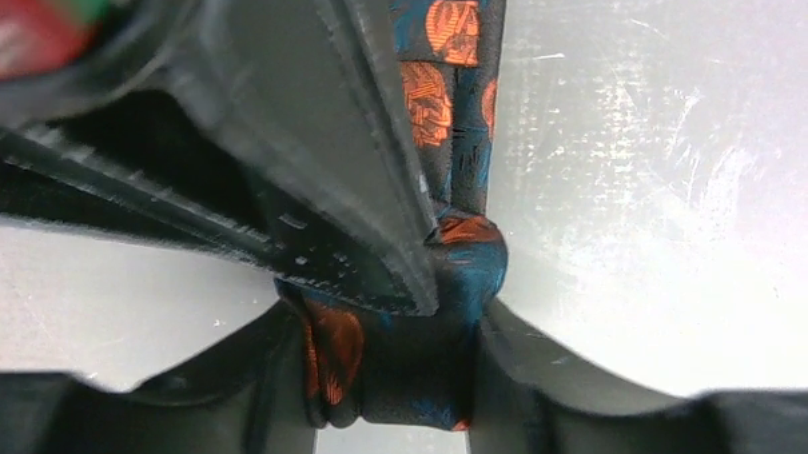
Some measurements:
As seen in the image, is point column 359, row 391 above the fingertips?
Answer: no
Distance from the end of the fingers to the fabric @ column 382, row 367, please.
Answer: ~3.9 cm
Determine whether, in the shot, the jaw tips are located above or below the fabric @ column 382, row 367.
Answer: above
